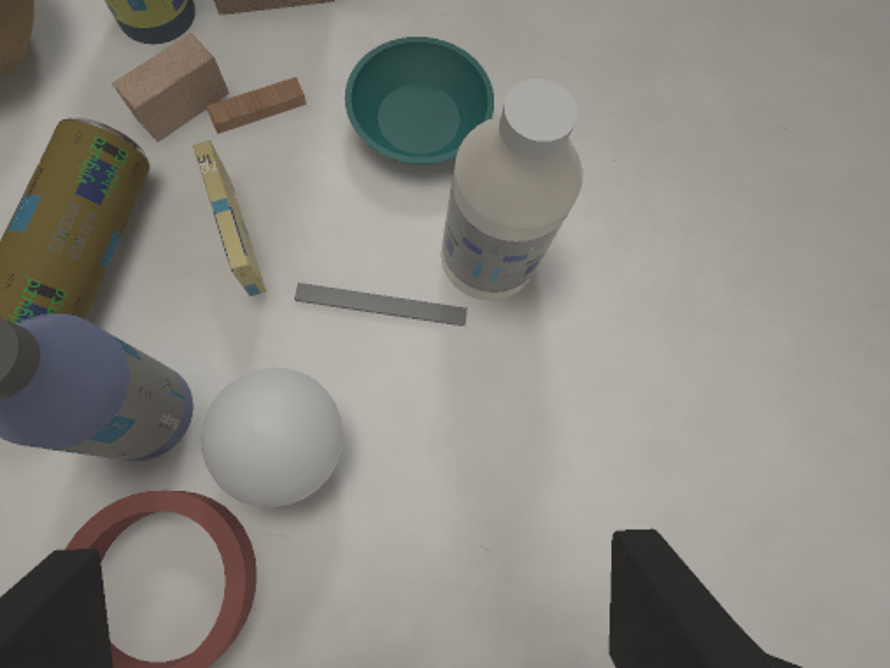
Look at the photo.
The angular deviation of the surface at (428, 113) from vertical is 90°.
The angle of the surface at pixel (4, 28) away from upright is 17°.
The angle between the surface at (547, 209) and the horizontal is 59°.
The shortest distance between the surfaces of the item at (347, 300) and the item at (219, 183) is 2 centimeters.
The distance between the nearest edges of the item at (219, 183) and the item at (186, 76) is 5 centimeters.
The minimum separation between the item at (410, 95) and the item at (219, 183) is 9 centimeters.
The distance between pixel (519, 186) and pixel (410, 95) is 19 centimeters.
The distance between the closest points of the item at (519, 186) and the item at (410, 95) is 3 centimeters.
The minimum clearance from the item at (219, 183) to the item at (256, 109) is 4 centimeters.
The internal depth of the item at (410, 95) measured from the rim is 2 centimeters.
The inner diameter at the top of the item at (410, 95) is 9 centimeters.
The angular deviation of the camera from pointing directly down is 17°.
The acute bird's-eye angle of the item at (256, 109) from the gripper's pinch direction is 22°.
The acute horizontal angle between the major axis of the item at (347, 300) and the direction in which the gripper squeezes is 10°.
